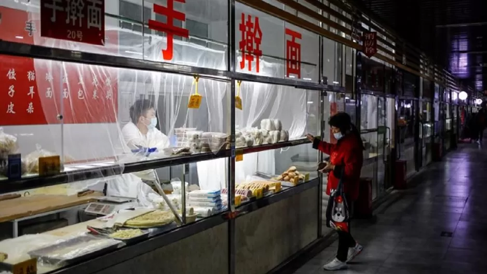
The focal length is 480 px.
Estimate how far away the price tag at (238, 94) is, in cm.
459.8
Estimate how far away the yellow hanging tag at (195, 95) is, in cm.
399.0
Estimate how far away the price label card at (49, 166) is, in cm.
270.9
